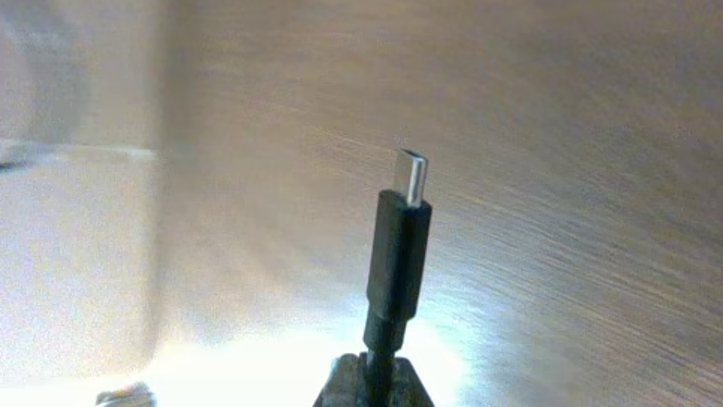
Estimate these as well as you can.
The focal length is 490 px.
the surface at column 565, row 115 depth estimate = 13.6 centimetres
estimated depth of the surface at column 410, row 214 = 9.2 centimetres
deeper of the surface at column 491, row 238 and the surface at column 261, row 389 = the surface at column 261, row 389
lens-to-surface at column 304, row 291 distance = 28.0 centimetres
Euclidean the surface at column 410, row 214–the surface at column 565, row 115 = 7.1 centimetres
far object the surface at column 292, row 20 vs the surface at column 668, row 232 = the surface at column 292, row 20
